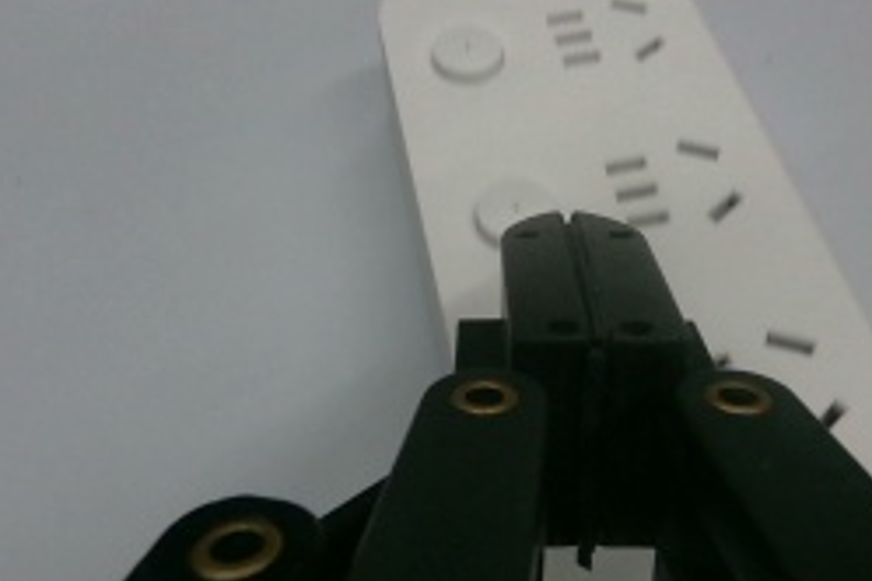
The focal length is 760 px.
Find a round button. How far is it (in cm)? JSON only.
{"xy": [467, 47], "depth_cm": 15.6}
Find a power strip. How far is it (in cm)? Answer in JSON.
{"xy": [572, 110], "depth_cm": 15.1}
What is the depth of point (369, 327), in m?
0.159
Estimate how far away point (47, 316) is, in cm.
16.1
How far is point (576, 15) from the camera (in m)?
0.163
